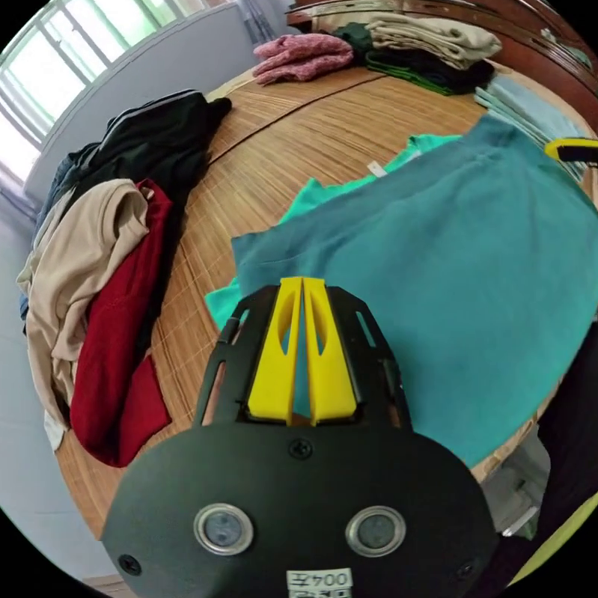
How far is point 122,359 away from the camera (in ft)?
0.91

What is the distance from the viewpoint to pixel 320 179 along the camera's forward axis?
0.32 metres

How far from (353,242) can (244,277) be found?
13.5cm

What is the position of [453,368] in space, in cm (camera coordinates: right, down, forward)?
(14.6, 6.8, 16.2)

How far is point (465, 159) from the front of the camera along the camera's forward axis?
225mm

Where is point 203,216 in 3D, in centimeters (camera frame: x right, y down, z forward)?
(-19.5, -16.4, 38.1)

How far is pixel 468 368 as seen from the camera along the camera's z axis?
0.16m

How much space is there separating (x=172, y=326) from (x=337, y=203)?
325mm

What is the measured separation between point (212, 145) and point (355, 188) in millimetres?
473

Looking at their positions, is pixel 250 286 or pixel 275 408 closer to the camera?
pixel 275 408

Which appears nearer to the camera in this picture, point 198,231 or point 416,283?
point 416,283

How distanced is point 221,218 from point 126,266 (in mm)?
197

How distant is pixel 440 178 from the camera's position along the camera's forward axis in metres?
0.23

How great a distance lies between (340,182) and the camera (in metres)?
0.30

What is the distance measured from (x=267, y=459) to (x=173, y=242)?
17.32 inches

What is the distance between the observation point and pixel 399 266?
0.684 ft

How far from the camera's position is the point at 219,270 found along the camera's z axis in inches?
12.69

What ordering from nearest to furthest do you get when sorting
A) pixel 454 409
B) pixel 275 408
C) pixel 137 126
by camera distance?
pixel 275 408
pixel 454 409
pixel 137 126

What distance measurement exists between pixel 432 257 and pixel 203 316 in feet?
1.04

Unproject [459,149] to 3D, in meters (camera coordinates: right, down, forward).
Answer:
(0.273, -0.246, 0.235)

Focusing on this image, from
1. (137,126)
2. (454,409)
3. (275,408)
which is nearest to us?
(275,408)

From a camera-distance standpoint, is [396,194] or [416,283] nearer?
[416,283]

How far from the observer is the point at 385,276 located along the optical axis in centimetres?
20.9
